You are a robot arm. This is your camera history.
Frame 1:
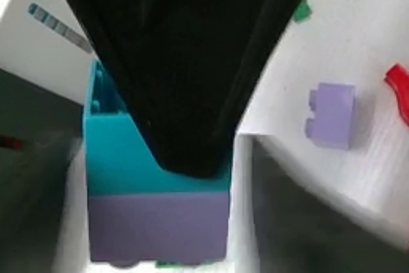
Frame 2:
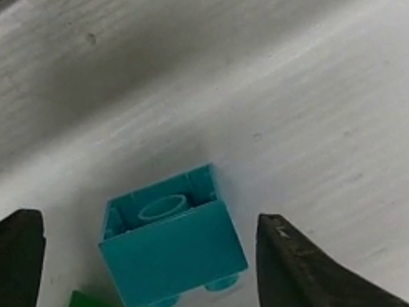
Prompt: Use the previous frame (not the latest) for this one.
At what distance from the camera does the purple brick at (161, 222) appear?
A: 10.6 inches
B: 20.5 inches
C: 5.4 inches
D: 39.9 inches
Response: C

